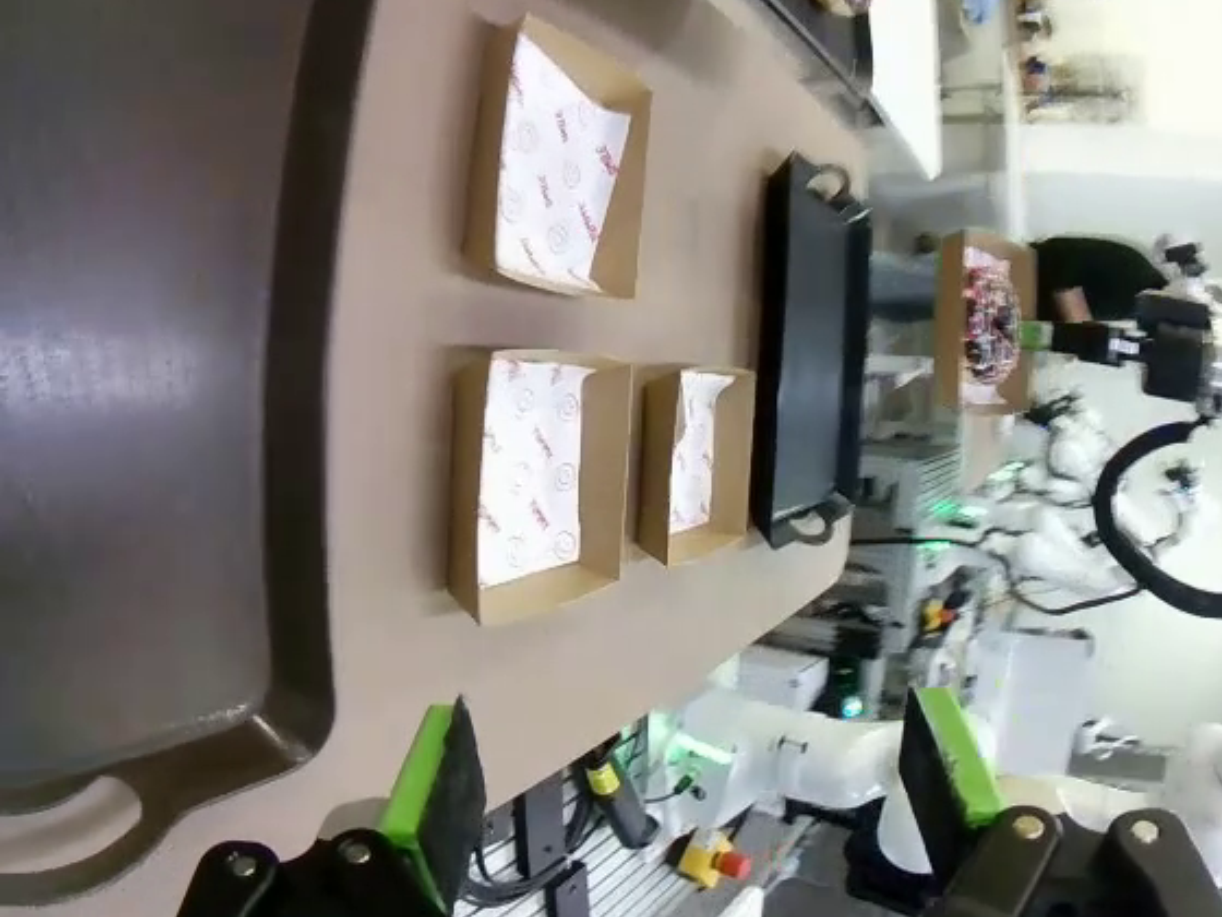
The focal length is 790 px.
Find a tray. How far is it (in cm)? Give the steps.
Pixel: (817, 225)
Opposite edges: (803, 539), (821, 166)
Size in the image = √((821 - 803)² + (539 - 166)²) = 373 px
Actual size ≈ 40.8 cm
Depth = focal length · actual size / size in the image = 790 · 40.8 / 373 = 86.4 cm
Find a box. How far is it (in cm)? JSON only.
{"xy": [598, 73], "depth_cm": 45.0}
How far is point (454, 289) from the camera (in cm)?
39.0
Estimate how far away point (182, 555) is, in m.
0.264
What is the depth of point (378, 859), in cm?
8.7
